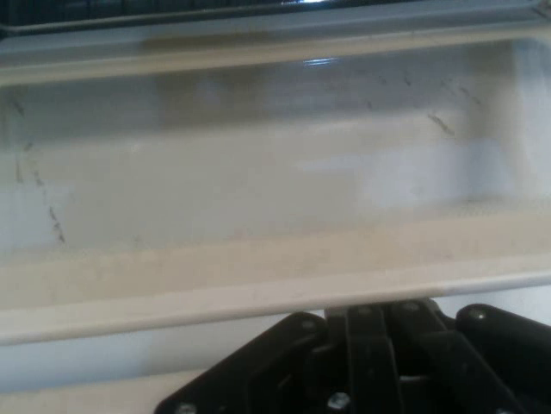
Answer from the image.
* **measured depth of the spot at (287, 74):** 367 millimeters
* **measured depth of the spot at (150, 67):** 365 millimeters
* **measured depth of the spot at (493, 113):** 352 millimeters
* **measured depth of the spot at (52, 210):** 335 millimeters
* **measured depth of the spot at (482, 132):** 347 millimeters
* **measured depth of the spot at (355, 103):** 357 millimeters
